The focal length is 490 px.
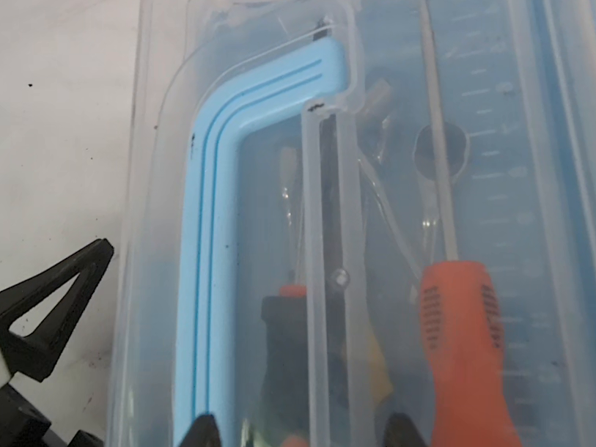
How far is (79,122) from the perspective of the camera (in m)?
0.348

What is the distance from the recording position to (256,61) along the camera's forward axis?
150 millimetres

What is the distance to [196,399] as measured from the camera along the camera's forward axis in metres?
0.138

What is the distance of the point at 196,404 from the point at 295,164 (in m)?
0.066

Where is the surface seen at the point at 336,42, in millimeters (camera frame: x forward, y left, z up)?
(138, -11, 50)

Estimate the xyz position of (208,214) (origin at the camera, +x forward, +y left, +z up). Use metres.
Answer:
(0.147, 0.027, 0.003)

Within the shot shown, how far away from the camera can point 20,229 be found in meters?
0.351

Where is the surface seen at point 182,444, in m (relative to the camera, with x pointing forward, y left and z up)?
(0.088, 0.020, -0.034)

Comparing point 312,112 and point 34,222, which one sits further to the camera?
point 34,222

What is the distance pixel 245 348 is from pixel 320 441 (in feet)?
0.098

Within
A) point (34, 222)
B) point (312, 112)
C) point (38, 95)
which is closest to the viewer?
point (312, 112)

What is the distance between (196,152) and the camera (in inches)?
6.01

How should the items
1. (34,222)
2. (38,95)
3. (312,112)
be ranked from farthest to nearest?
(38,95)
(34,222)
(312,112)

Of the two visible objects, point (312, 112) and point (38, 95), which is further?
point (38, 95)

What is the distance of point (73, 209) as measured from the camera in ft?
1.101

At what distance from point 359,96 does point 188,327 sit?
78mm

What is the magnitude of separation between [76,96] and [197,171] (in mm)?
253

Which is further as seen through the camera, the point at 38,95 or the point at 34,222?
the point at 38,95

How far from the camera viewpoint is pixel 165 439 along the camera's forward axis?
0.147 metres

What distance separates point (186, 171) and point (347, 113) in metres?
0.056

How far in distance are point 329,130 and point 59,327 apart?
0.211m

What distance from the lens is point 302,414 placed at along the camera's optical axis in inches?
4.98

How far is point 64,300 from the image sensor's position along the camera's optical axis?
0.277 meters
